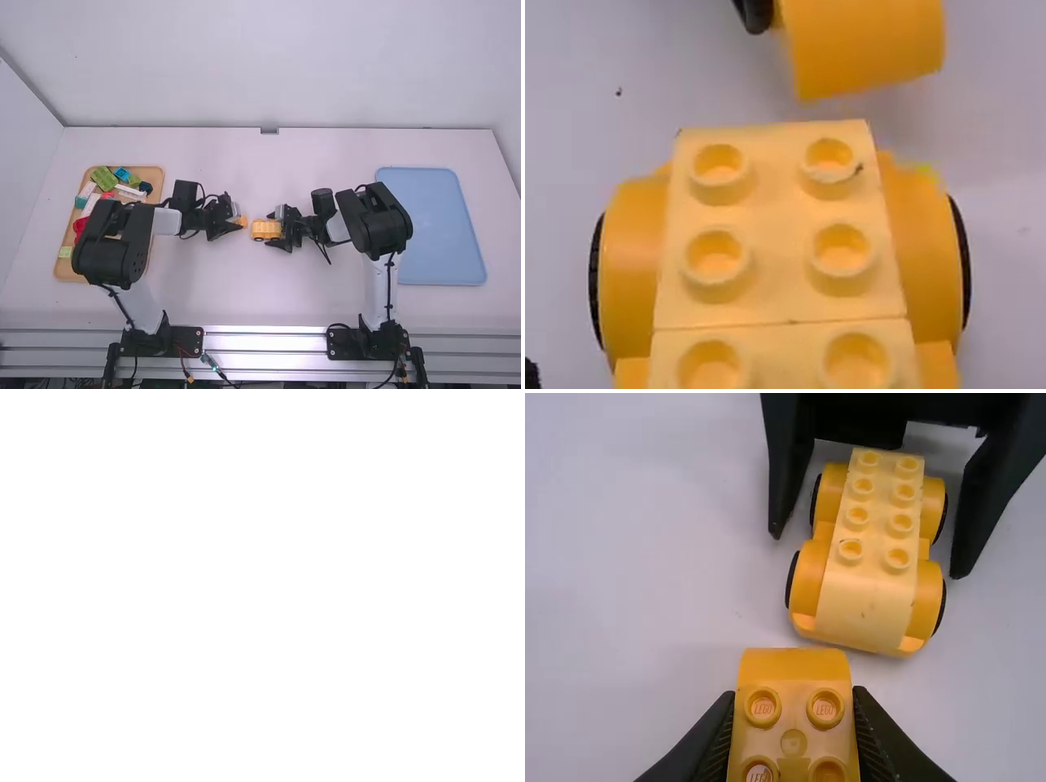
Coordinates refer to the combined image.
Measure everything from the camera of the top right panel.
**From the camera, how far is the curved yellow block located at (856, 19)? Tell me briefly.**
Close to 119 mm.

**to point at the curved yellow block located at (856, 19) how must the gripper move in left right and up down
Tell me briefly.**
It needs 11 mm right and 47 mm up.

